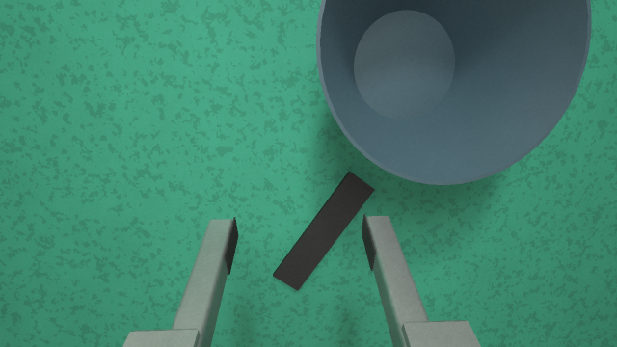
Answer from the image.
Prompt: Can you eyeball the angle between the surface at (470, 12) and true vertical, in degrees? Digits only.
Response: 26

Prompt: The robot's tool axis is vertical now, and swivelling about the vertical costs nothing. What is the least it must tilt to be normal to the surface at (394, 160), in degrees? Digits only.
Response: 65

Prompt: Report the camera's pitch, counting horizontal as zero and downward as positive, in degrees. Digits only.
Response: 78

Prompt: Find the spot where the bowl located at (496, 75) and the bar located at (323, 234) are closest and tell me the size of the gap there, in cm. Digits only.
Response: 4

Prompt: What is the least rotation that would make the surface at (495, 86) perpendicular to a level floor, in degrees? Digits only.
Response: 26

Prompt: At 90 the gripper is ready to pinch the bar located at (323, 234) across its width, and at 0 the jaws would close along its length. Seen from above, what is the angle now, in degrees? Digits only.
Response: 54

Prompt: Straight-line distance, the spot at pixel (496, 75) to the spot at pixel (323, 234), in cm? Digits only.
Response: 16

